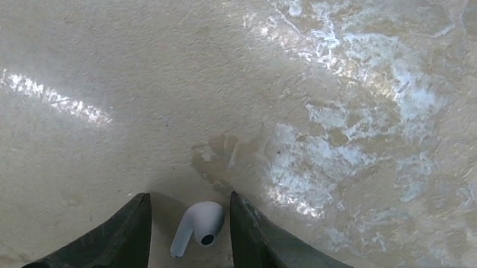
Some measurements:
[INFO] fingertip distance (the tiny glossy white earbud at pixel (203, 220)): 1.0 cm.
